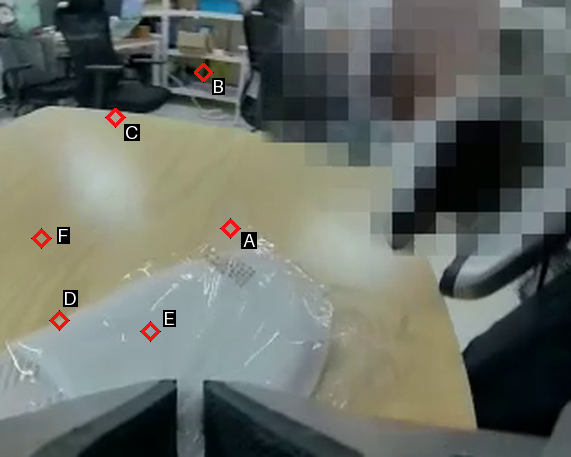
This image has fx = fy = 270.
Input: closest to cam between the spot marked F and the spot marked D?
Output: the spot marked D
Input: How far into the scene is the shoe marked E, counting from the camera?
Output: approx. 12.6 centimetres
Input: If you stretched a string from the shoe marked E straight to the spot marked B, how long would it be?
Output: approx. 397.9 centimetres
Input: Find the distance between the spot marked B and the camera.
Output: approx. 334.0 centimetres
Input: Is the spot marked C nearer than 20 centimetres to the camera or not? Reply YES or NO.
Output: NO
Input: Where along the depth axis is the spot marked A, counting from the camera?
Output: approx. 22.4 centimetres
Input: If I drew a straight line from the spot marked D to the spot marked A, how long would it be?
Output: approx. 14.6 centimetres
